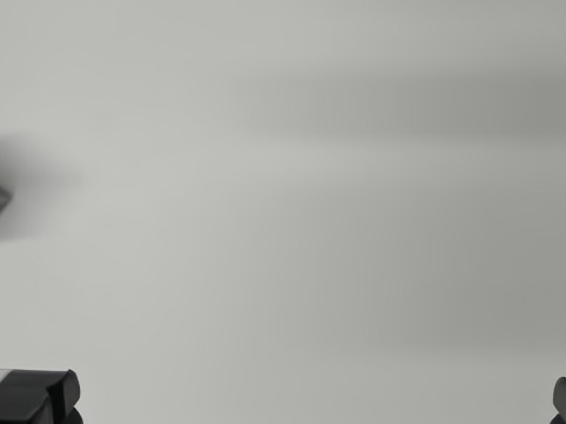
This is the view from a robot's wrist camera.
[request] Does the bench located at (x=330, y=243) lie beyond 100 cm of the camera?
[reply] nope
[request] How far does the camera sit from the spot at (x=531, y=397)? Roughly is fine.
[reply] 47 cm
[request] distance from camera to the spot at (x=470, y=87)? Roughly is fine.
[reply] 44 cm
